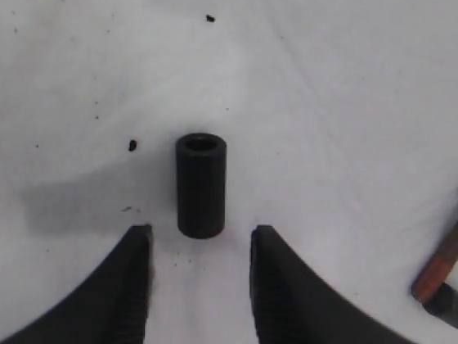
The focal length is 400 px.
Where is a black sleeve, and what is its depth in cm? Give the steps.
Position in the image: (202, 184)
Edges: (200, 133), (200, 238)
Apparent span = 238 - 133 = 105 px
Physical span ~ 4.1 cm
Depth = focal length * physical span / apparent span = 400 * 4.1 / 105 = 15.6 cm
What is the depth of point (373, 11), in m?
0.15
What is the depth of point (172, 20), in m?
0.13
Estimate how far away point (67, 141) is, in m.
0.14
